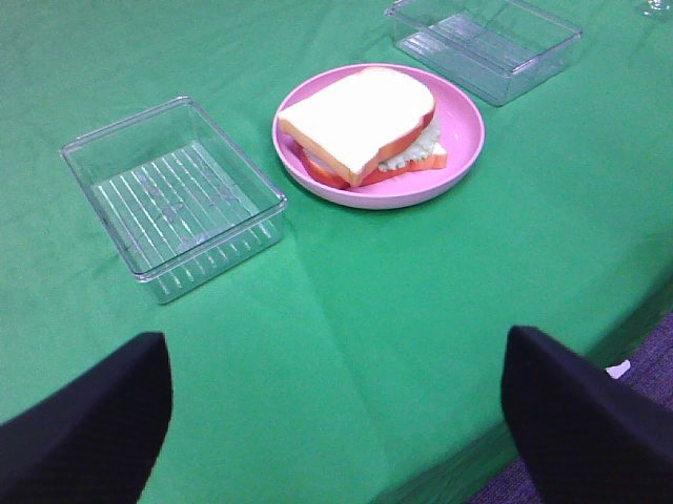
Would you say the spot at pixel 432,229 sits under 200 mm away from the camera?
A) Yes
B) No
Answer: B
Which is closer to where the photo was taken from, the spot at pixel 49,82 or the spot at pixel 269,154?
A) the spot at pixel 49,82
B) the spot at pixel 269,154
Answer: B
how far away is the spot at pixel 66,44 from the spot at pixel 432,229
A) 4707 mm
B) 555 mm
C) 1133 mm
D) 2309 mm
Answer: B
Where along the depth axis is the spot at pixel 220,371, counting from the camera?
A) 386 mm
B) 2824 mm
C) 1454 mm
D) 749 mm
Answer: A
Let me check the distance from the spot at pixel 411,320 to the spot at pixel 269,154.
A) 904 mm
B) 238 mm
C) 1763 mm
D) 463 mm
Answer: B
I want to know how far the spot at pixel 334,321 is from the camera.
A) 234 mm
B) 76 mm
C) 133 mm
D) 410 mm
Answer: D
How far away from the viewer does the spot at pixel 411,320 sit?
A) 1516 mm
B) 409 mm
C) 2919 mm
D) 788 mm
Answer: B
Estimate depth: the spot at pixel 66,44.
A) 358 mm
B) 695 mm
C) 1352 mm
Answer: B
